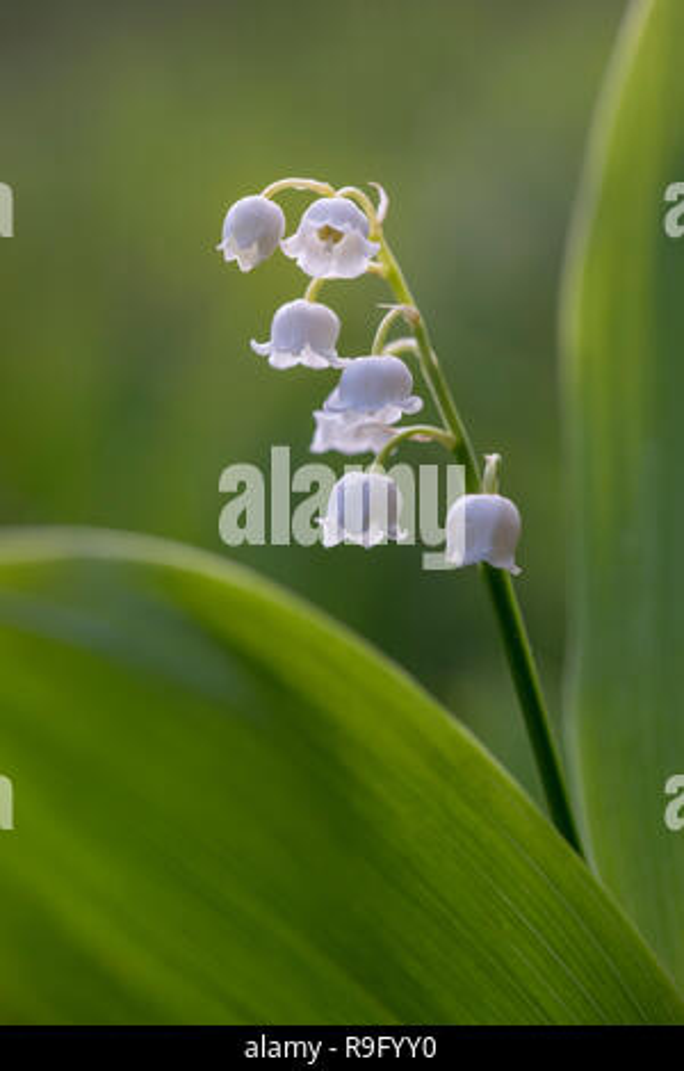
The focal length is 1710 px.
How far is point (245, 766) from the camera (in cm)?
14.8
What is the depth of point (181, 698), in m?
0.147
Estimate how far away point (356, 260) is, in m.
0.156
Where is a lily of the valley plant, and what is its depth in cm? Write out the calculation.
Location: (384, 411)
Opposite edges: (274, 183), (575, 844)
Size in the image = sqrt((575 - 274)^2 + (844 - 183)^2) = 726 px
Real size: about 6.7 cm
Distance = focal length * real size / size in the image = 1710 * 6.7 / 726 = 15.8 cm
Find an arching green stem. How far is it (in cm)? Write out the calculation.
Location: (493, 577)
Opposite edges: (384, 240), (580, 851)
Size in the image = sqrt((580 - 384)^2 + (851 - 240)^2) = 642 px
Real size: about 5.8 cm
Distance = focal length * real size / size in the image = 1710 * 5.8 / 642 = 15.4 cm
